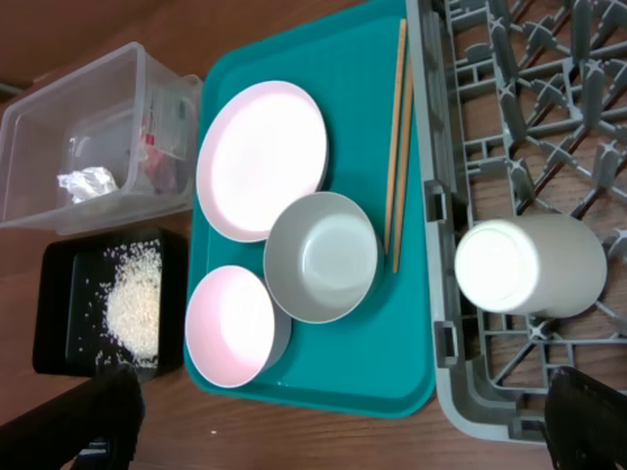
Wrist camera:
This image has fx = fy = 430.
To come at the chopstick located at [391, 188] from its side facing the gripper, should you approach it from its right or left, in the camera's view? left
If the chopstick located at [391, 188] slid straight toward the gripper, which way would it move across this image, left or right? left
